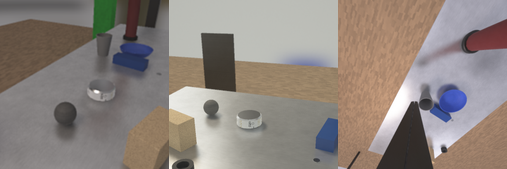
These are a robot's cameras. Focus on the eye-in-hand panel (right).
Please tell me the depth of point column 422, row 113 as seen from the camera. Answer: about 483 millimetres
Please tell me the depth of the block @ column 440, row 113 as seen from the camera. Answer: about 436 millimetres
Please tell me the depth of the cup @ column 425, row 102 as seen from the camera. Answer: about 401 millimetres
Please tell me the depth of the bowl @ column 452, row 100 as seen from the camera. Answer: about 439 millimetres
